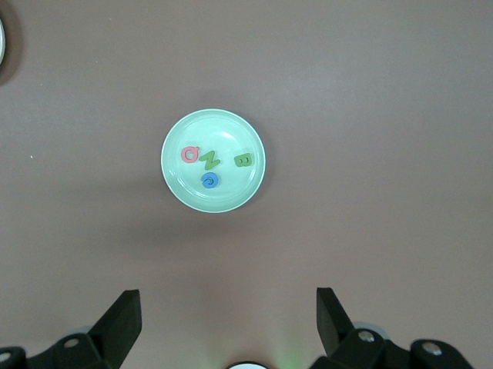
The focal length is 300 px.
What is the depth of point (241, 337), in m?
0.662
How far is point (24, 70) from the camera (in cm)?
56.4
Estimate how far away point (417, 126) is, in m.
0.567
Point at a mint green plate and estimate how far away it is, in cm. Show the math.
Location: (212, 155)
Edges: (161, 161), (265, 161)
Size in the image = 265 - 161 = 104 px
Real size ≈ 19.7 cm
Depth = focal length * real size / size in the image = 300 * 19.7 / 104 = 56.8 cm
